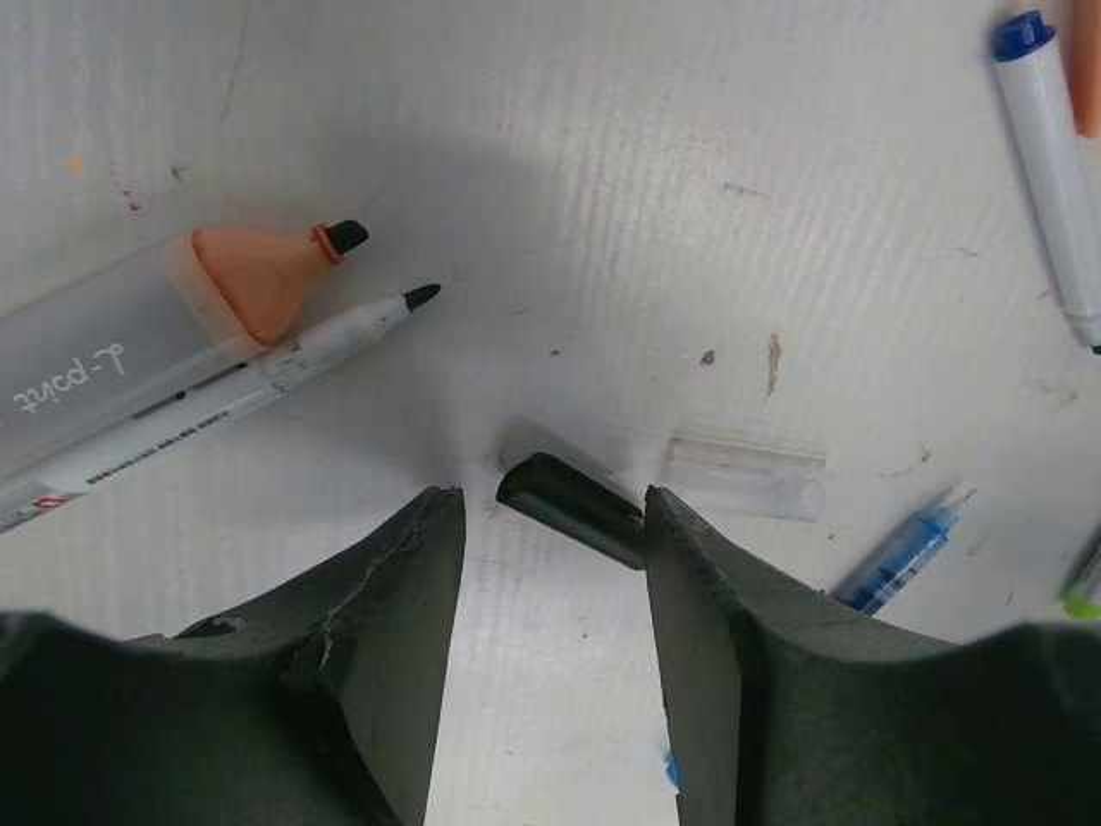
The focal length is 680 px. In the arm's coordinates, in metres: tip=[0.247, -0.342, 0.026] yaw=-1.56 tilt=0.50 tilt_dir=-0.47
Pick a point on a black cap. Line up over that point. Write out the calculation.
Black cap: at (577, 508)
Where the gripper would land: (549, 497)
Gap right in the image ≈ 0.006 m
Gap up in the image ≈ -0.004 m
Image right, in the arm's axes = (cos(yaw), sin(yaw)) = (cos(-1.56), sin(-1.56)) = (0.011, -1.000)
Image up, in the arm's axes = (-sin(yaw), cos(yaw)) = (1.000, 0.011)
Move = gap right × image right + gap up × image up = 0.006 × (0.011, -1.000) + (-0.004) × (1.000, 0.011) = (-0.004, -0.006) m
Goal = tip + move = (0.247, -0.342) + (-0.004, -0.006) = (0.243, -0.348) m
Distance to move = √((-0.004)² + (-0.006)²) = 0.007 m
Lined up already (within 0.02 m)? 0.007 < 0.02, so yes
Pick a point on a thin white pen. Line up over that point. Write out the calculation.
Thin white pen: at (224, 396)
Where the gripper would land: (549, 497)
Gap right in the image ≈ -0.063 m
Gap up in the image ≈ 0.031 m
Image right, in the arm's axes = (cos(yaw), sin(yaw)) = (cos(-1.56), sin(-1.56)) = (0.011, -1.000)
Image up, in the arm's axes = (-sin(yaw), cos(yaw)) = (1.000, 0.011)
Move = gap right × image right + gap up × image up = -0.063 × (0.011, -1.000) + 0.031 × (1.000, 0.011) = (0.030, 0.063) m
Goal = tip + move = (0.247, -0.342) + (0.030, 0.063) = (0.277, -0.279) m
Distance to move = √(0.030² + 0.063²) = 0.070 m
Lined up already (within 0.02 m)? 0.070 ≥ 0.02, so no
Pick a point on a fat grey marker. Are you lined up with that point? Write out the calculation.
Fat grey marker: at (104, 370)
Where the gripper would land: (549, 497)
Gap right in the image ≈ -0.080 m
Gap up in the image ≈ 0.039 m
Image right, in the arm's axes = (cos(yaw), sin(yaw)) = (cos(-1.56), sin(-1.56)) = (0.011, -1.000)
Image up, in the arm's axes = (-sin(yaw), cos(yaw)) = (1.000, 0.011)
Move = gap right × image right + gap up × image up = -0.080 × (0.011, -1.000) + 0.039 × (1.000, 0.011) = (0.038, 0.080) m
Goal = tip + move = (0.247, -0.342) + (0.038, 0.080) = (0.285, -0.262) m
Distance to move = √(0.038² + 0.080²) = 0.089 m
Lined up (within 0.02 m)? 0.089 ≥ 0.02, so no
